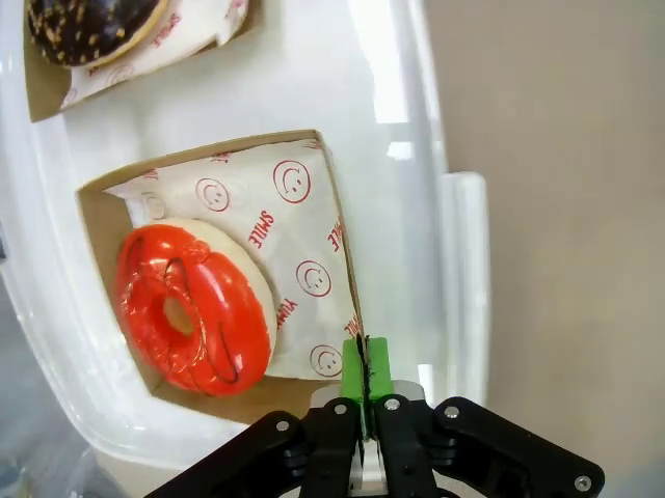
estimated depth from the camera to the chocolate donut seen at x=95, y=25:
12.8 cm
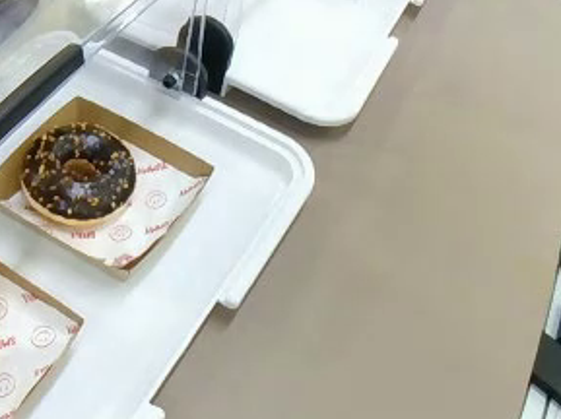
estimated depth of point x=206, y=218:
57.5 cm
